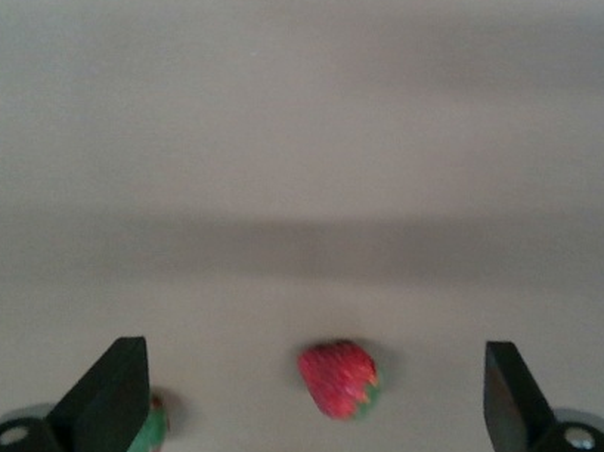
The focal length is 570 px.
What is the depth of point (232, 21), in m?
0.22
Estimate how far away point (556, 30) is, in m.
0.23
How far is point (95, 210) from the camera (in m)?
0.24
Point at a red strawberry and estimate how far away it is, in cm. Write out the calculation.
Pixel: (337, 371)
Endpoints: (325, 343), (361, 415)
Size in the image = sqrt((361 - 325)^2 + (415 - 343)^2) = 80 px
Actual size: about 3.5 cm
Depth = focal length * actual size / size in the image = 570 * 3.5 / 80 = 24.9 cm
